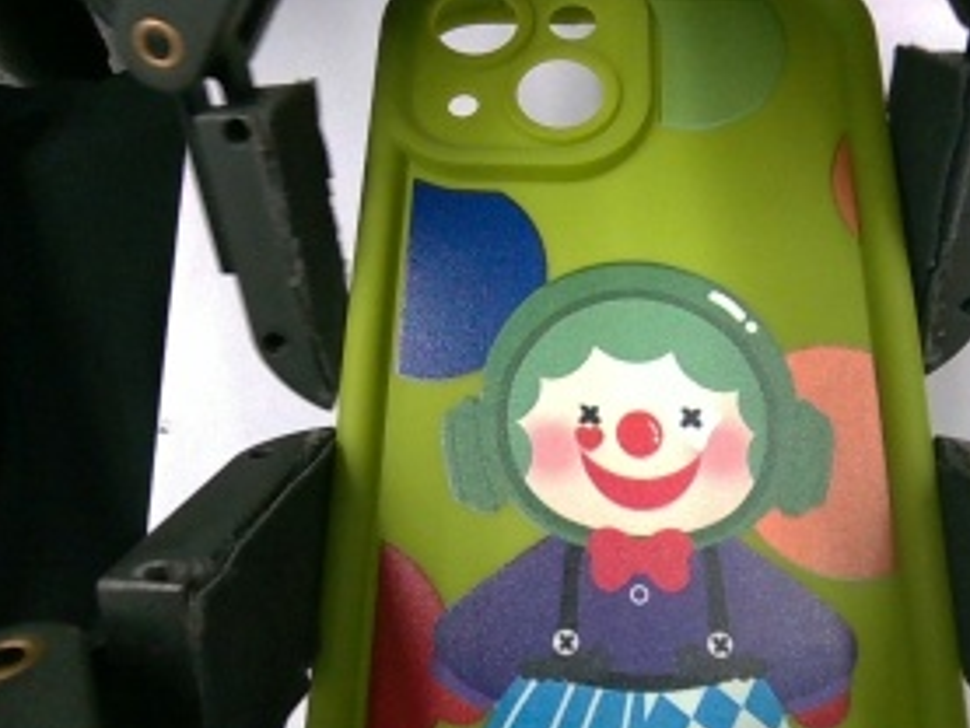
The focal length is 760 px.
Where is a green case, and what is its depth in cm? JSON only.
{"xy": [639, 652], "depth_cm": 7.8}
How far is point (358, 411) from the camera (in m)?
0.085
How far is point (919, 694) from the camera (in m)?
0.078
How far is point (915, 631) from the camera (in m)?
0.079
